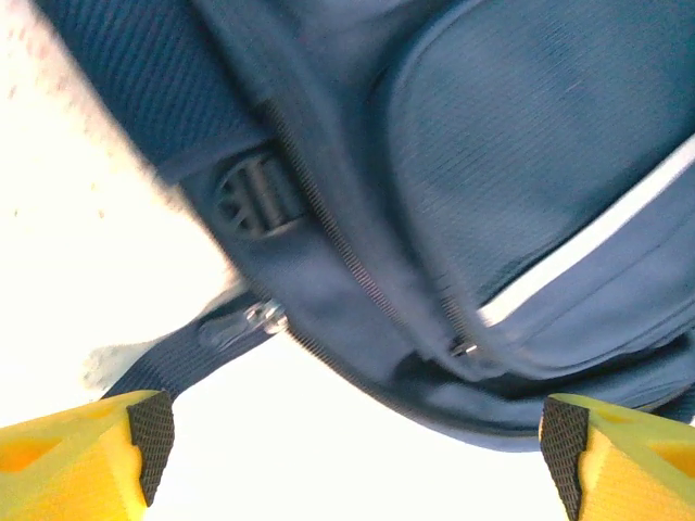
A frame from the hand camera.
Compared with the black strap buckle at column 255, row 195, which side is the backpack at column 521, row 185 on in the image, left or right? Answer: right
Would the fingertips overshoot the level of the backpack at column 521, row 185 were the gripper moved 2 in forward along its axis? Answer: no
